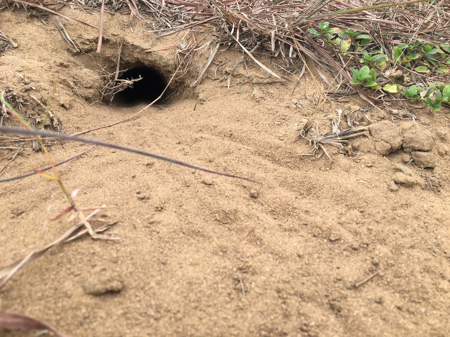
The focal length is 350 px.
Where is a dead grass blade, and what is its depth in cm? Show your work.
Pixel: (252, 55)
Opposite edges: (225, 29), (280, 79)
Apparent span = √((280 - 225)² + (79 - 29)²) = 74 px
Actual span ≈ 7.5 cm
Distance = focal length · actual span / apparent span = 350 · 7.5 / 74 = 35.5 cm
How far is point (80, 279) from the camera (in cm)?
19.0
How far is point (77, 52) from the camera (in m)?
0.360
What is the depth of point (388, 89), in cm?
31.6
